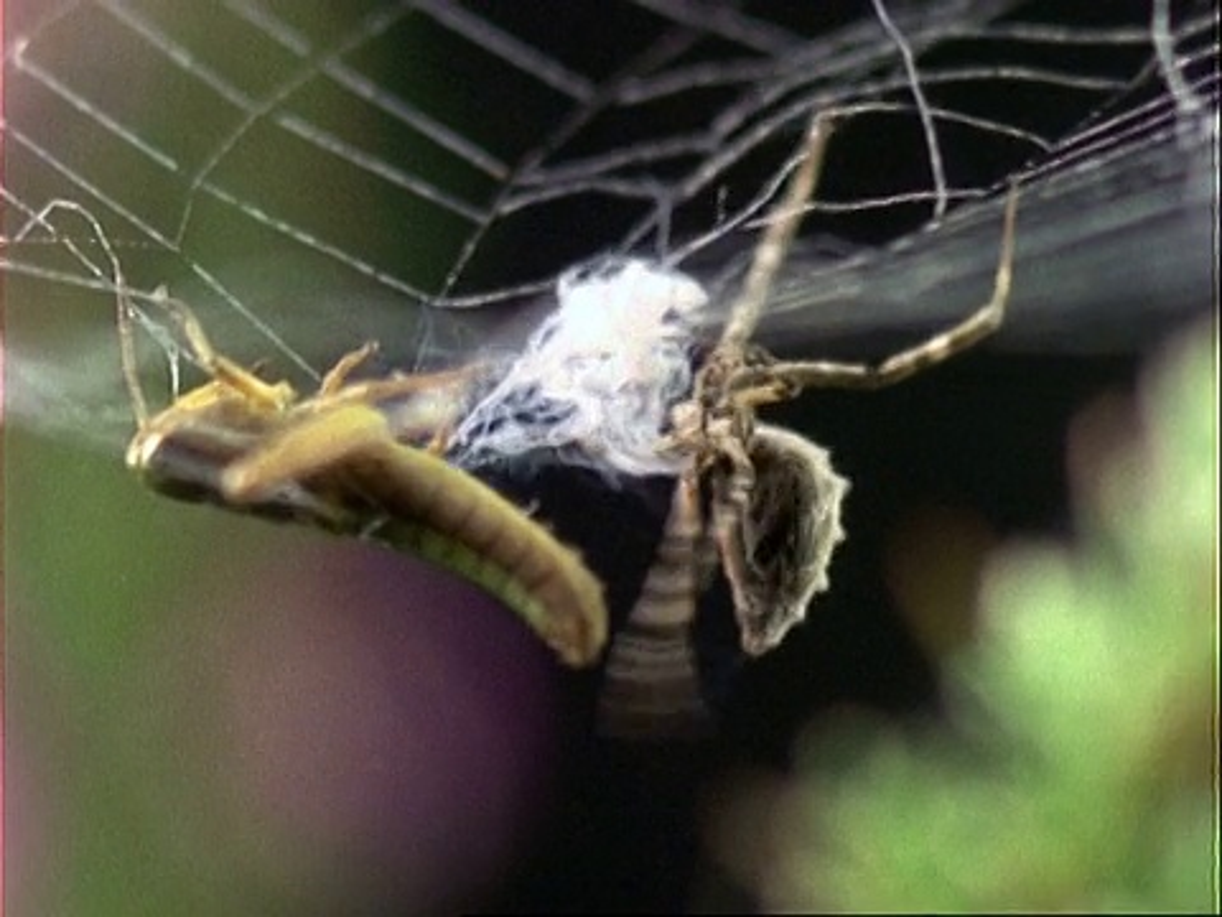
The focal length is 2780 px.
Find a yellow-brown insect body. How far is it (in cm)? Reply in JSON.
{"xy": [367, 492], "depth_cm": 11.6}
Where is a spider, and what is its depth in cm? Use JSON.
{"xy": [752, 487], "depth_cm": 11.7}
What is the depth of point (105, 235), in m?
0.121
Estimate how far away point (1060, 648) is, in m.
0.114
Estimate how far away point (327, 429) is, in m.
0.115
